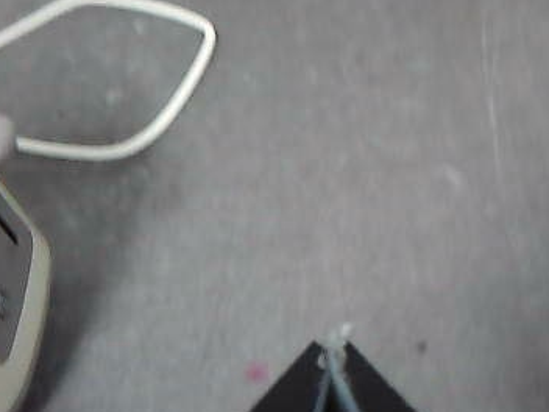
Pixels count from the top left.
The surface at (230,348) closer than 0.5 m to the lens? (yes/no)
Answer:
yes
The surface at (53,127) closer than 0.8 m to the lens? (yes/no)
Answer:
yes
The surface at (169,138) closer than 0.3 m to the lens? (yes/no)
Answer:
no
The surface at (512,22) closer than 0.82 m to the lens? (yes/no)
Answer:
yes
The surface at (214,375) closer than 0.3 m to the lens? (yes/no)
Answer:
no
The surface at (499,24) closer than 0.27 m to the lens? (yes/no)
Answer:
no
